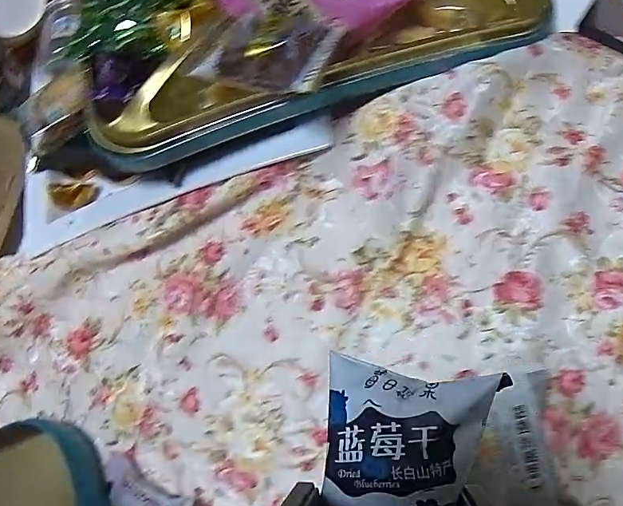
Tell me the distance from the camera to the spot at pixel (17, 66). 45.1 cm
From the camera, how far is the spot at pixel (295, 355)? 33.7 cm
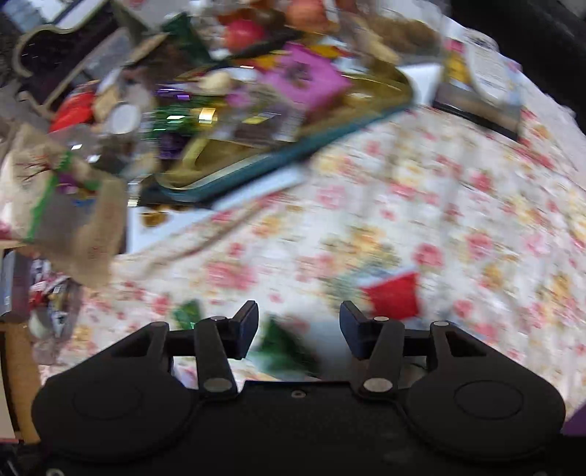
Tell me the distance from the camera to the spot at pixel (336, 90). 25.0 cm
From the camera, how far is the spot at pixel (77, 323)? 28.2 cm
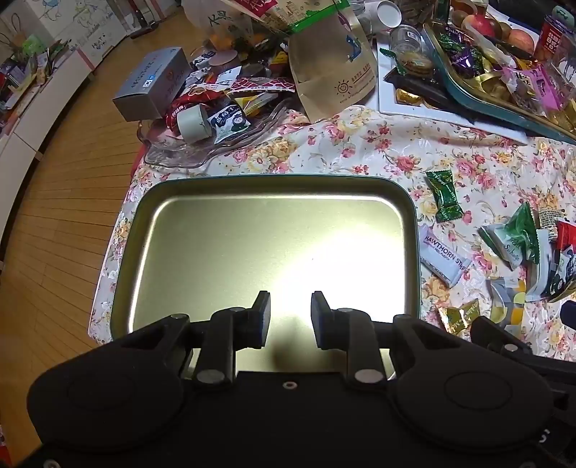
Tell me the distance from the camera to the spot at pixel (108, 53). 146.2 cm
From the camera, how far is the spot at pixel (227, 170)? 30.6 cm
